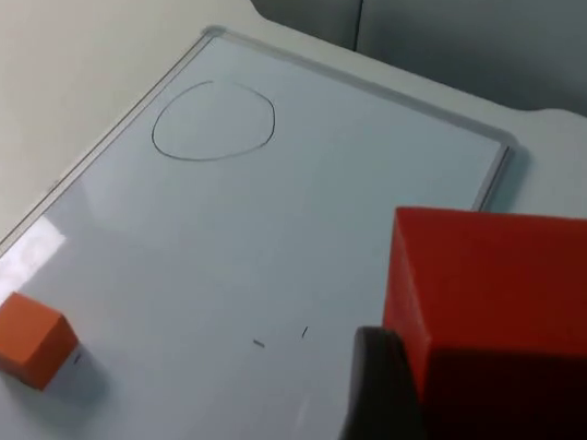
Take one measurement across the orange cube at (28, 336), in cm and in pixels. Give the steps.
True size ≈ 6.1 cm
Endpoints: (3, 370), (50, 308)
Size in the image = √((50 − 3)² + (370 − 308)²) = 78 px
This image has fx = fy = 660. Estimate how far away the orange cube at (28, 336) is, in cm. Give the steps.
Distance from the camera = focal length × true size ÷ size in the image = 660 × 6.1 ÷ 78 = 51.6 cm
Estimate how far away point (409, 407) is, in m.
0.090
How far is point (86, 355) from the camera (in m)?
0.559
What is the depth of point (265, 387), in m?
0.546
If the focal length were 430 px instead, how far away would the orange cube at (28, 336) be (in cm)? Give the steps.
Distance from the camera = focal length × true size ÷ size in the image = 430 × 6.1 ÷ 78 = 33.6 cm
